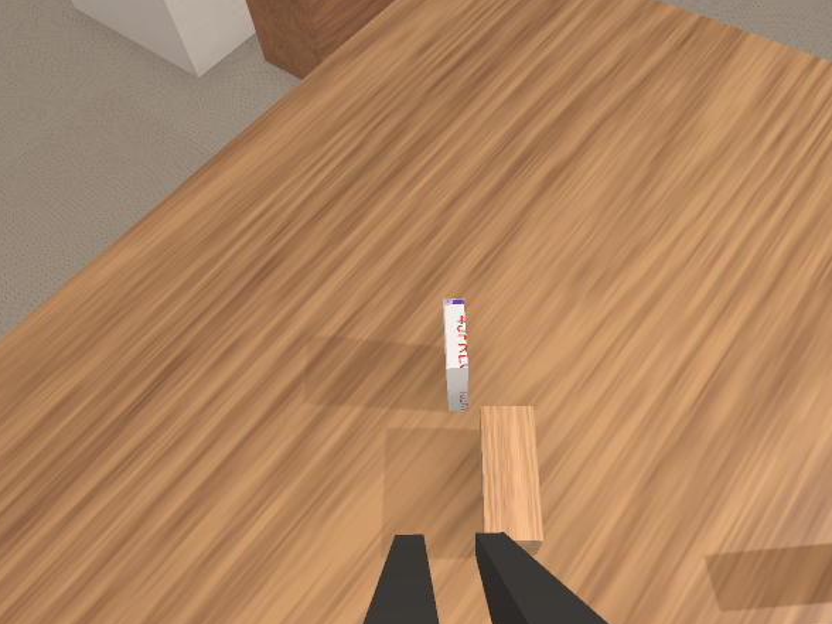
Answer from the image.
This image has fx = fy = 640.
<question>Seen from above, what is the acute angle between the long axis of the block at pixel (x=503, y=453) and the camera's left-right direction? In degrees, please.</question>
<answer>89</answer>
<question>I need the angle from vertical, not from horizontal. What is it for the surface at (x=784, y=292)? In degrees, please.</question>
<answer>90</answer>
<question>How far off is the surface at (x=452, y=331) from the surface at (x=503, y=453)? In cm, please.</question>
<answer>6.3</answer>
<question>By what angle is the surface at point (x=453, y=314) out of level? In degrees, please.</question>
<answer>0</answer>
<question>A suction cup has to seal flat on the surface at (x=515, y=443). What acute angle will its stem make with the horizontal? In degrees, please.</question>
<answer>90</answer>
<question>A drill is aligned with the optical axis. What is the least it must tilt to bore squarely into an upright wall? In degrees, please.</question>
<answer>59</answer>
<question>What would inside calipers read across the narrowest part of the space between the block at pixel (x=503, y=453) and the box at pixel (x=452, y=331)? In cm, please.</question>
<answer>1.3</answer>
